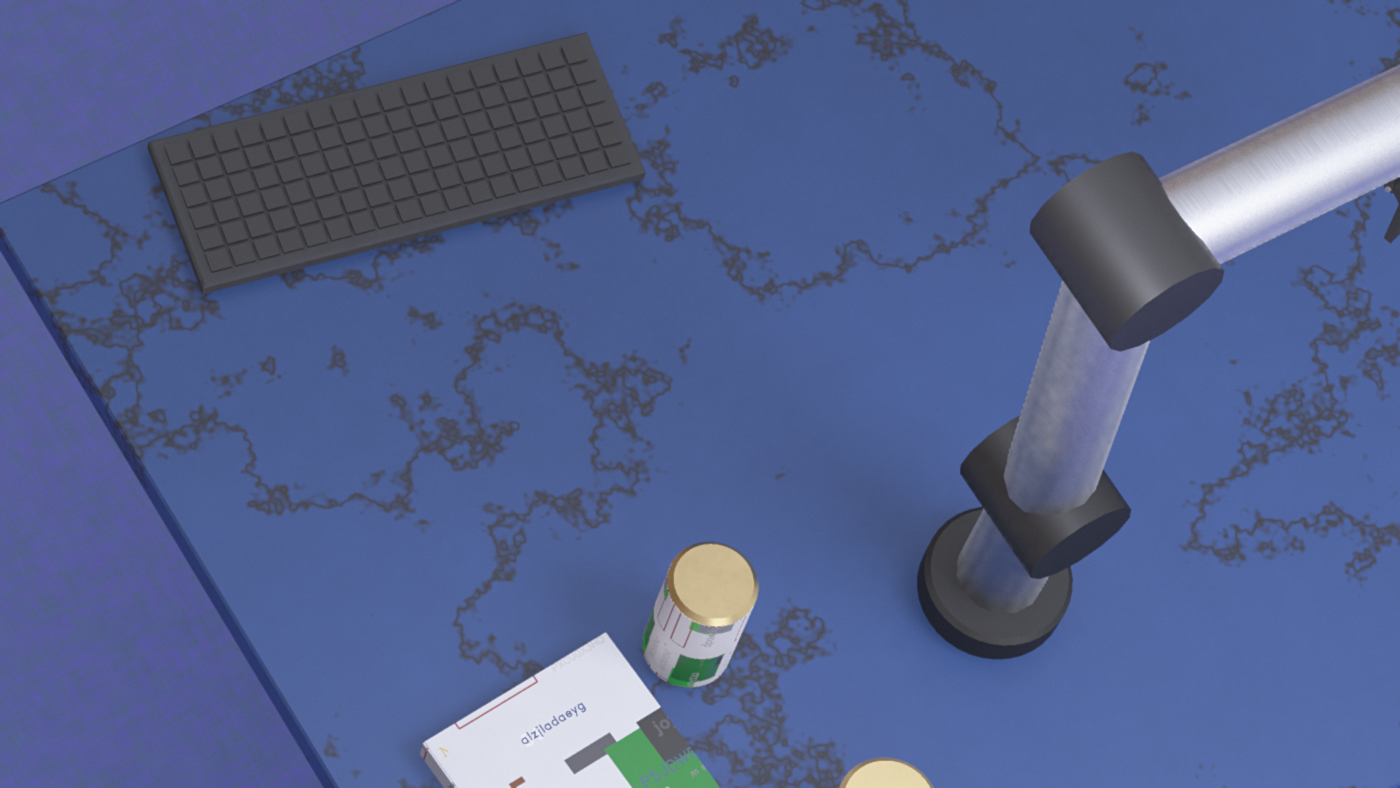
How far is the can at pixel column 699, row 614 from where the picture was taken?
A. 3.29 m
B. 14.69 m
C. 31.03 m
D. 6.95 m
A. 3.29 m

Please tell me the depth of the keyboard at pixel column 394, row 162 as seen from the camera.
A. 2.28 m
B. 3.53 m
B. 3.53 m

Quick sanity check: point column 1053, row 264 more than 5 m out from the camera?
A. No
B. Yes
A. No

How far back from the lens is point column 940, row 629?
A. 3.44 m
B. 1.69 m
A. 3.44 m

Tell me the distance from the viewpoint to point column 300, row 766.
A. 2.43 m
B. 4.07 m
B. 4.07 m

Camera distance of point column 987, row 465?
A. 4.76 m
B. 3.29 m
B. 3.29 m

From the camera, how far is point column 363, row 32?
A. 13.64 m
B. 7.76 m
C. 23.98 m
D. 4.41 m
D. 4.41 m

